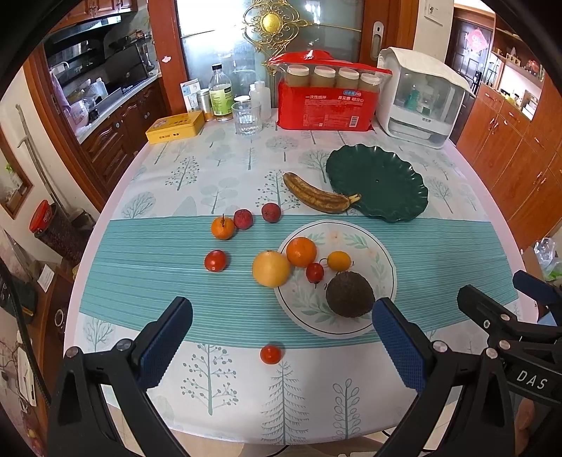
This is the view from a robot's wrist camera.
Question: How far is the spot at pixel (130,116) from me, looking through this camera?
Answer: Roughly 47.6 in

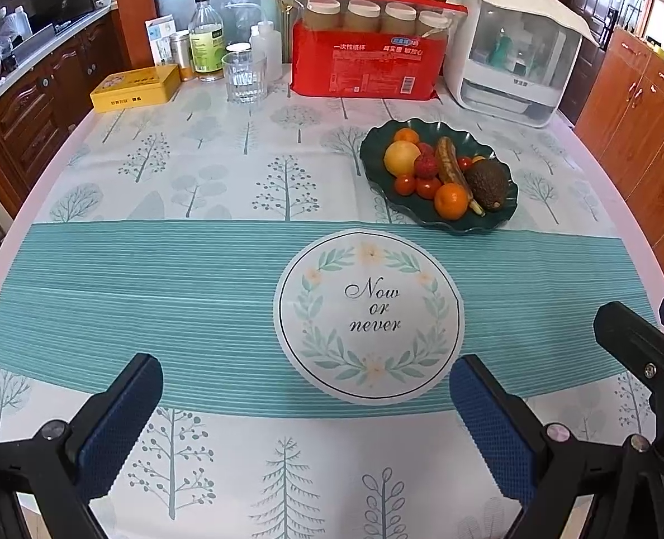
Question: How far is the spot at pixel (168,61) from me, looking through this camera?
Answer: Roughly 24.0 in

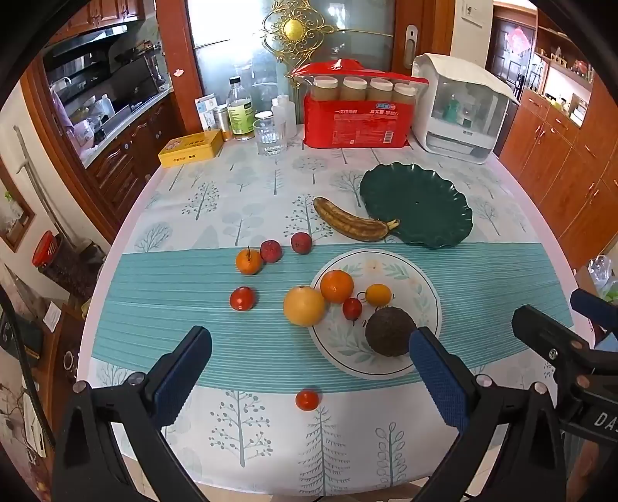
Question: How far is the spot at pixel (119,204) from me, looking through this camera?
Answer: Roughly 43.5 in

